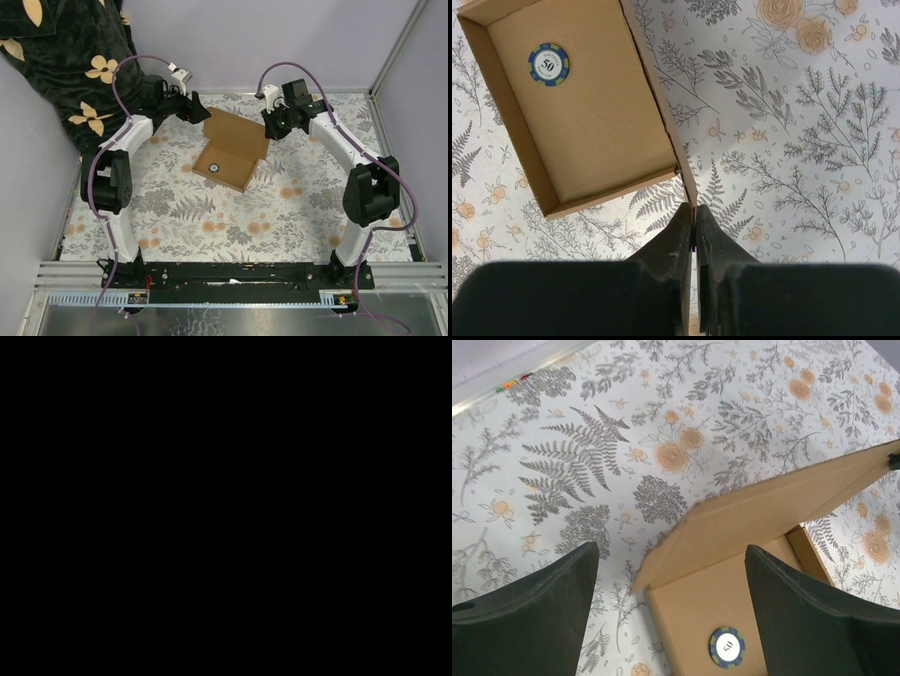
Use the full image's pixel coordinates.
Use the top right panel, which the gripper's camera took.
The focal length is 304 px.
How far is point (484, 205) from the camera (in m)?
0.32
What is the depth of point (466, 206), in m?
0.32
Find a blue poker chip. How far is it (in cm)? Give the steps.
Pixel: (549, 64)
Endpoints: (549, 42), (549, 86)
Size in pixels = 86 - 42 = 44 px
Actual size ≈ 4.0 cm
Depth = focal length × actual size / size in pixels = 304 × 4.0 / 44 = 27.6 cm
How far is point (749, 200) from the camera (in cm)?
29.7
